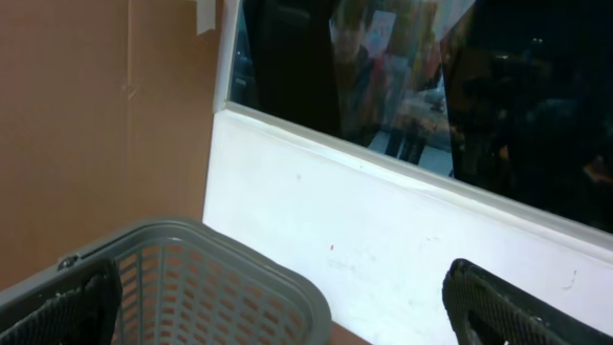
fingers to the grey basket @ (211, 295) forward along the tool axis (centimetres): 29
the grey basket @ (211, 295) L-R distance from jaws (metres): left 0.10
